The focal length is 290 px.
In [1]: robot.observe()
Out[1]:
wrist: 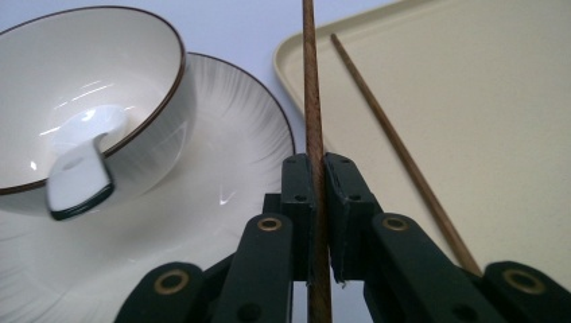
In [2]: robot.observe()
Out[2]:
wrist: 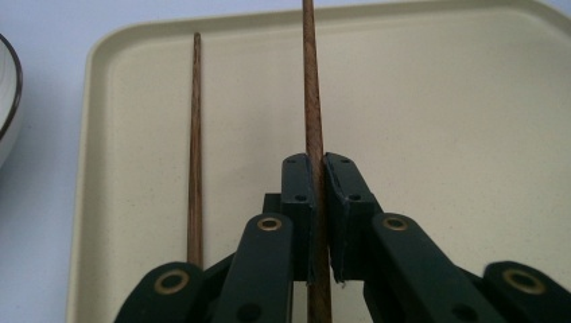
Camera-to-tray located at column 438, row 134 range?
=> Roughly 17.0 centimetres.
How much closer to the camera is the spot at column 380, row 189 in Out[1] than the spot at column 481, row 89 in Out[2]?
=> 2.8 centimetres.
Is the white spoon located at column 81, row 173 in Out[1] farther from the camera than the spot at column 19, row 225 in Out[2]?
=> No.
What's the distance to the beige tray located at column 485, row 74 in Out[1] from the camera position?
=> Roughly 21.8 centimetres.
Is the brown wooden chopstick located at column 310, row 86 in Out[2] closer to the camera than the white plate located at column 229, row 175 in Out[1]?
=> Yes.
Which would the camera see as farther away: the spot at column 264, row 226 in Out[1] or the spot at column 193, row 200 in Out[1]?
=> The spot at column 193, row 200 in Out[1].
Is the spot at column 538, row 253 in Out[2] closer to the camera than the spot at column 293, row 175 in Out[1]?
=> No.
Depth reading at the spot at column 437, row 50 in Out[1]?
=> Roughly 23.3 centimetres.
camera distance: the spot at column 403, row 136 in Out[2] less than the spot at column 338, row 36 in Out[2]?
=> Yes.
